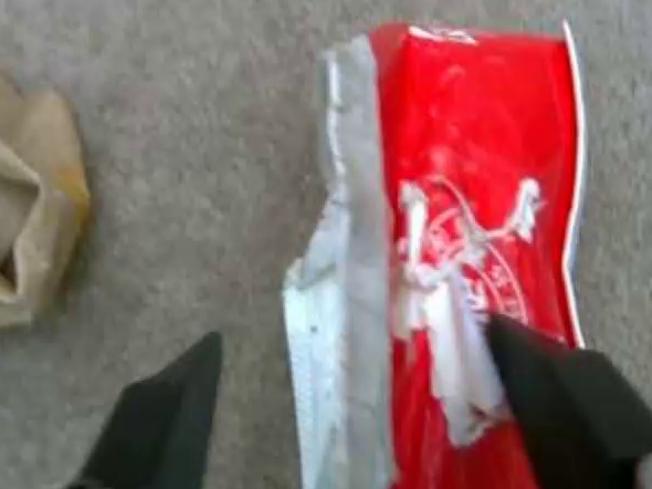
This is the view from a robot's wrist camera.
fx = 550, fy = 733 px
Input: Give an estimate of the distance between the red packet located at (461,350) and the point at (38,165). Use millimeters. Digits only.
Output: 143
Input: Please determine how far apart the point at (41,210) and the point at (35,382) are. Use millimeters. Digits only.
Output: 50
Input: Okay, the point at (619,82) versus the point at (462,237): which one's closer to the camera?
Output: point at (462,237)
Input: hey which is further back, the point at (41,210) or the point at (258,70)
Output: point at (258,70)
